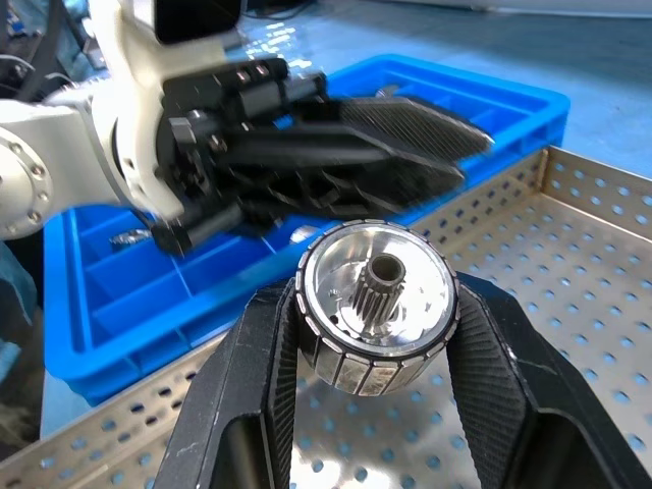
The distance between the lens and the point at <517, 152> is 27 centimeters.
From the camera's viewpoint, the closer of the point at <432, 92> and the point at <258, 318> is the point at <258, 318>.
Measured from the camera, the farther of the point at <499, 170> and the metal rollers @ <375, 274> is the point at <499, 170>.
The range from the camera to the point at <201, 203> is 13 centimeters.
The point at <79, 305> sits 24 centimeters from the camera.
